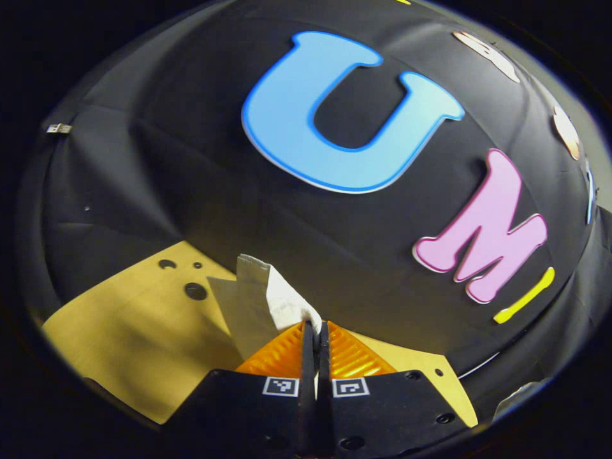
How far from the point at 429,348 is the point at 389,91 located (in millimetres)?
837

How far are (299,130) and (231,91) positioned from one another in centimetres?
16.2

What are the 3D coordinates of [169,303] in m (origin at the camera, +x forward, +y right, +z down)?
(0.312, -0.273, 0.162)

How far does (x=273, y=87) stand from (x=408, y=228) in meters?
0.36

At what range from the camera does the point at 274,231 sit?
0.38m

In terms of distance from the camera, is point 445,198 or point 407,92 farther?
point 445,198

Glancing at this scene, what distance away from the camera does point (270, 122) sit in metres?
0.28

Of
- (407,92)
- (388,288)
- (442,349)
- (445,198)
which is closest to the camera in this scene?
(407,92)

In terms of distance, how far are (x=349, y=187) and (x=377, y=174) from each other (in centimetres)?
5.1

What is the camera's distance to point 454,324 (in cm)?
41.7

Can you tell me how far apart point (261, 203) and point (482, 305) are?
0.64 m

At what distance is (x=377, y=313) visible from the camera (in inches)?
17.56

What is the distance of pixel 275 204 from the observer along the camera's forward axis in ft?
1.16

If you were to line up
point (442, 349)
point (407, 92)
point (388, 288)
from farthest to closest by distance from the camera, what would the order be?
1. point (442, 349)
2. point (388, 288)
3. point (407, 92)

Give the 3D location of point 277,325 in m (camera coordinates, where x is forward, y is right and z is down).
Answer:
(0.127, -0.021, 0.075)

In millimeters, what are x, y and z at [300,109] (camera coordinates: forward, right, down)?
(265, -11, -211)

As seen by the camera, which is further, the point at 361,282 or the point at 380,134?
the point at 361,282

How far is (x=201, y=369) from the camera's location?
0.730ft

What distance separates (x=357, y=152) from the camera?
0.932 ft

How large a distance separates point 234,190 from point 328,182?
6.85 inches

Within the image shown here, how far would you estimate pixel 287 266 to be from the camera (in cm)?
42.4

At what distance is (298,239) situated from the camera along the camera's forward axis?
38.1cm

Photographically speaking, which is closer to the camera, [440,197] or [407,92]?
[407,92]
